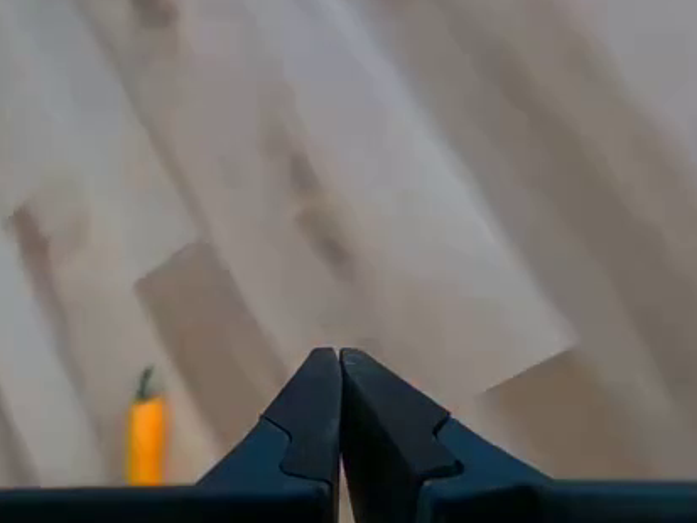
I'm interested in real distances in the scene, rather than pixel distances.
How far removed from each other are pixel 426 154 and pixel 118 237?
0.421 ft

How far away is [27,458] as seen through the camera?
0.740 feet

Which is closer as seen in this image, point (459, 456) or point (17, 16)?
point (459, 456)

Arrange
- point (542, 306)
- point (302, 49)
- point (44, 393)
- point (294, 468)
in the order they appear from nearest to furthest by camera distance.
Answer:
point (294, 468) → point (542, 306) → point (302, 49) → point (44, 393)

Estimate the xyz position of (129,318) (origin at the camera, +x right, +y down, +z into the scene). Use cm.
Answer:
(-9.1, 2.3, 21.7)

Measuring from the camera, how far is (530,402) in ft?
0.578

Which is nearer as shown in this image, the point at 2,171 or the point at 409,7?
the point at 409,7

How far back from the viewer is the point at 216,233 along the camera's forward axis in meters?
0.209

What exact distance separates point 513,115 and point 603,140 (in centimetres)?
2.8

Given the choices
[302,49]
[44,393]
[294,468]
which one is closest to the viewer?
[294,468]

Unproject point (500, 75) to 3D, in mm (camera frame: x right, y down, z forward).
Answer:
(49, -61, 186)

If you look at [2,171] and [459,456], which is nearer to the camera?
[459,456]

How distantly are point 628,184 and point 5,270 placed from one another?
0.251 meters

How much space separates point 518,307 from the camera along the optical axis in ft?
0.588

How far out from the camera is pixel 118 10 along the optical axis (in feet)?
0.751

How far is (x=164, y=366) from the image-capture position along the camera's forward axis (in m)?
0.211

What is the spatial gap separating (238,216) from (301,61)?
0.062 meters

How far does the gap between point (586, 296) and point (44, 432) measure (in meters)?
0.221

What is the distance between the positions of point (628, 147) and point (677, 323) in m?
0.054

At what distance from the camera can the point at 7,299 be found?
0.234 meters

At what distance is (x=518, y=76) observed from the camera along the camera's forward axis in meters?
0.184

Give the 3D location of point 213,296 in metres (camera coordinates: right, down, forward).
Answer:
(-0.052, 0.013, 0.207)

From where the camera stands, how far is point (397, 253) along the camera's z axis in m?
0.190
